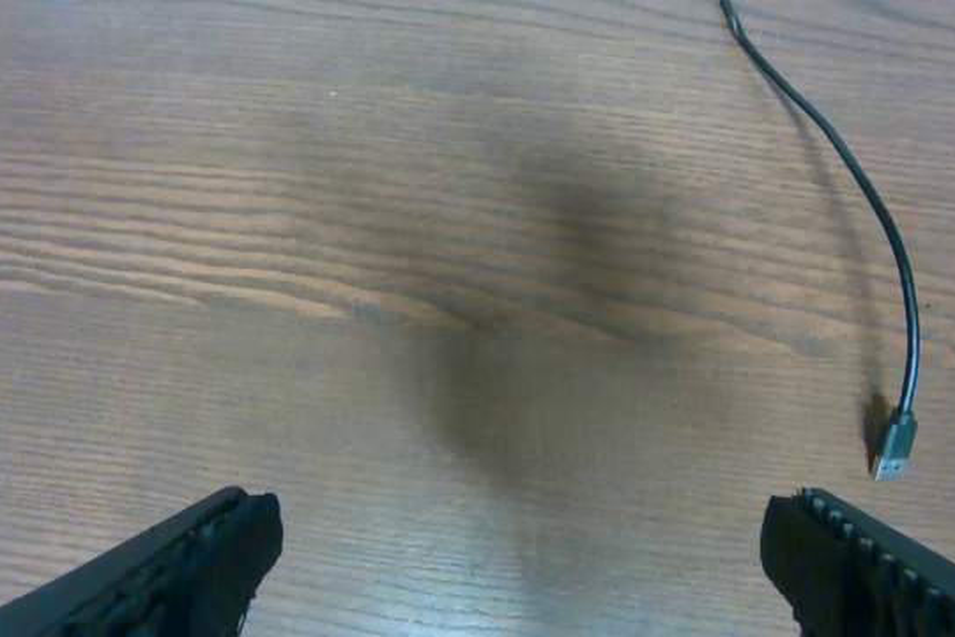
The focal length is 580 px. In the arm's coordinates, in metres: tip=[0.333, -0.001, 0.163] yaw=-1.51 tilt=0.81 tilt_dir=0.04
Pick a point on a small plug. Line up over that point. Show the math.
Small plug: at (897, 443)
Spot straight below the gripper: (517, 530)
Offset right in the image ~ 0.172 m
Offset up in the image ~ 0.037 m
Image right, in the arm's axes = (cos(yaw), sin(yaw)) = (cos(-1.51), sin(-1.51)) = (0.061, -0.998)
Image up, in the arm's axes = (-sin(yaw), cos(yaw)) = (0.998, 0.061)
Move = offset right * image right + offset up * image up = 0.172 * (0.061, -0.998) + 0.037 * (0.998, 0.061) = (0.047, -0.169) m
Target = tip + move = (0.333, -0.001) + (0.047, -0.169) = (0.380, -0.170) m
Length of the move = sqrt(0.047**2 + (-0.169)**2) = 0.175 m
Lined up to begin with (within 0.02 m)? 0.175 >= 0.02, so no
